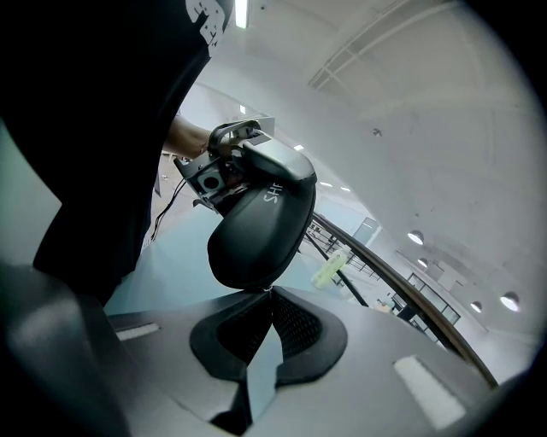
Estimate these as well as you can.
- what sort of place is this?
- a large, bright indoor room
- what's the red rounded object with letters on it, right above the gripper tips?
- the rounded object with letters above the gripper tips is black, not red.
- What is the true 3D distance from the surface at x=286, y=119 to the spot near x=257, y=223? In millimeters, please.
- 3380 millimeters
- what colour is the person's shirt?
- black
